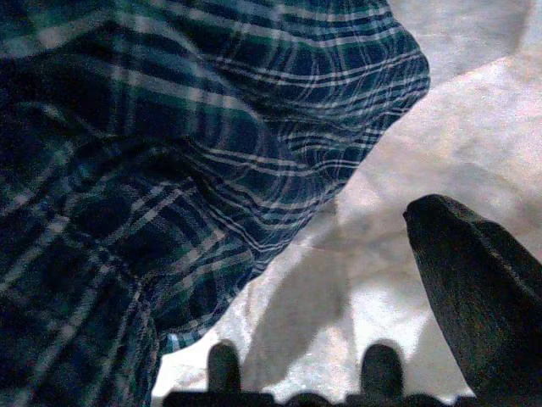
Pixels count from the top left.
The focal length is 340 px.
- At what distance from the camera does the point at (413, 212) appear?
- 100 millimeters
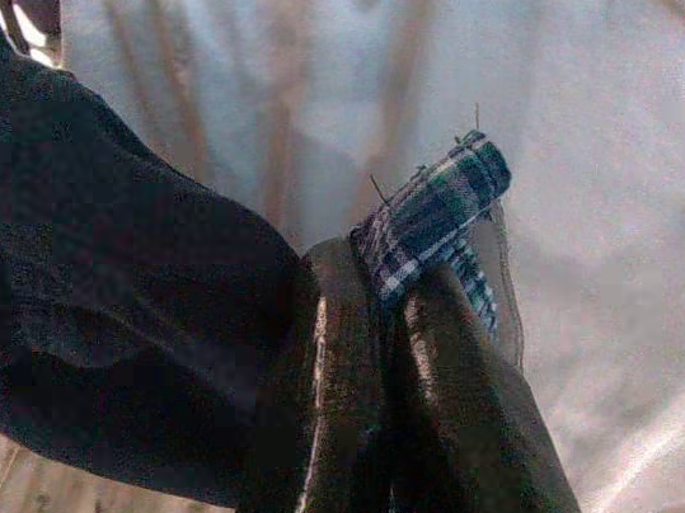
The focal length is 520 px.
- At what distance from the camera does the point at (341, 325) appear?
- 66 millimeters
